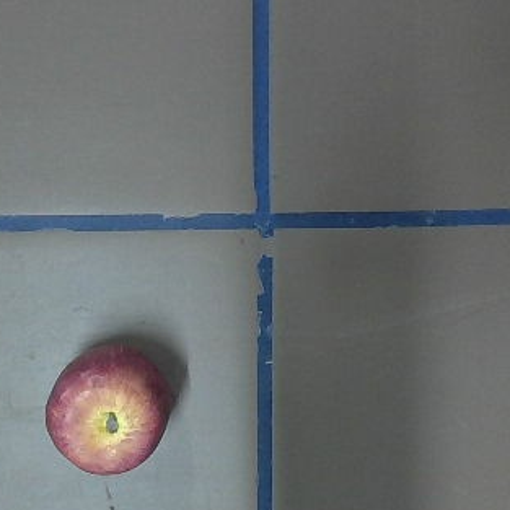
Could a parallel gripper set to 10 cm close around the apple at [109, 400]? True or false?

true

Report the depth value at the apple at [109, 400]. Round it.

43 cm

